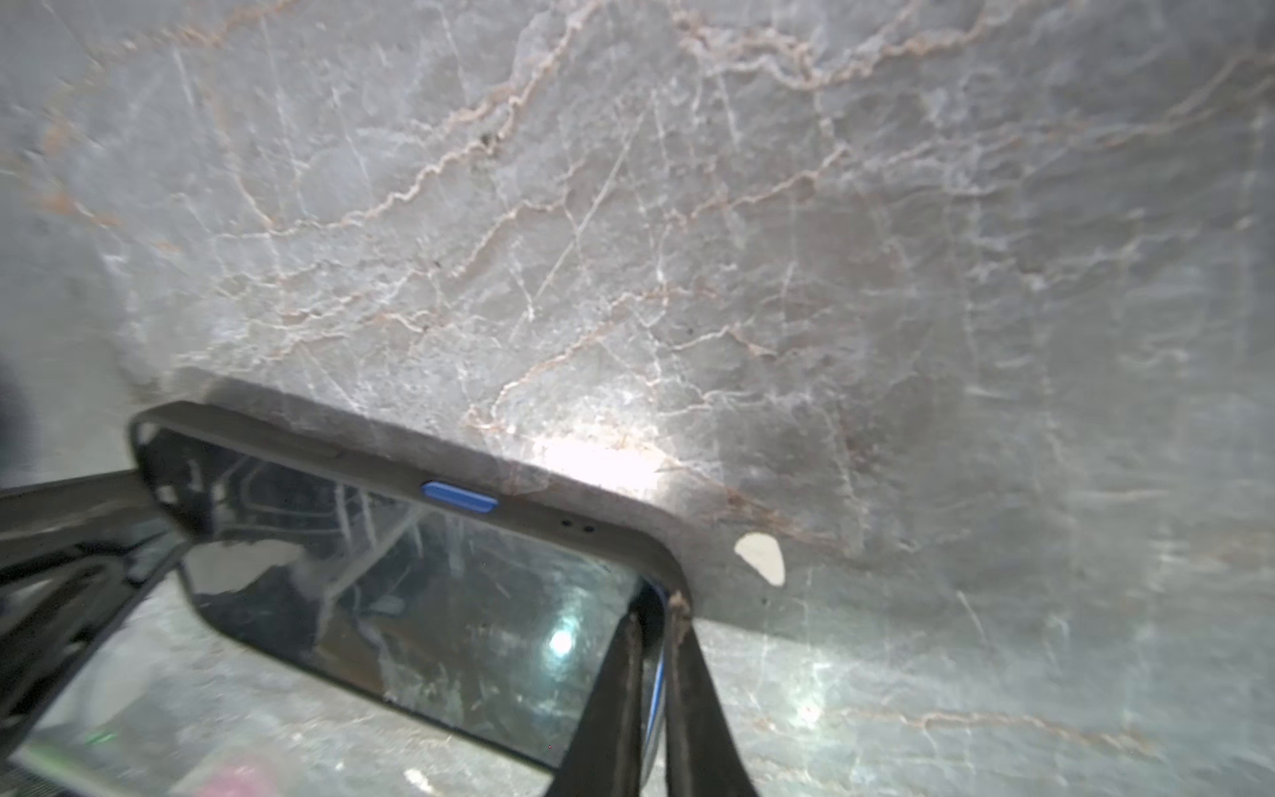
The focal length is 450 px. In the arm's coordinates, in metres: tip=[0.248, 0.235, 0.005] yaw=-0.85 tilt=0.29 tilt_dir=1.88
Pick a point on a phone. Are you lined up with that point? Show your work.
Phone: pixel (427, 621)
Going straight down, the gripper lands at: (661, 599)
Error right in the image ≈ -0.061 m
Error up in the image ≈ -0.015 m
Image right, in the arm's axes = (cos(yaw), sin(yaw)) = (cos(-0.85), sin(-0.85)) = (0.660, -0.751)
Image up, in the arm's axes = (-sin(yaw), cos(yaw)) = (0.751, 0.660)
Move = error right × image right + error up × image up = -0.061 × (0.660, -0.751) + (-0.015) × (0.751, 0.660) = (-0.052, 0.036) m
New position = tip + move = (0.248, 0.235) + (-0.052, 0.036) = (0.196, 0.271) m
Length of the move = √((-0.052)² + 0.036²) = 0.063 m
Lined up (within 0.02 m)? 0.063 ≥ 0.02, so no
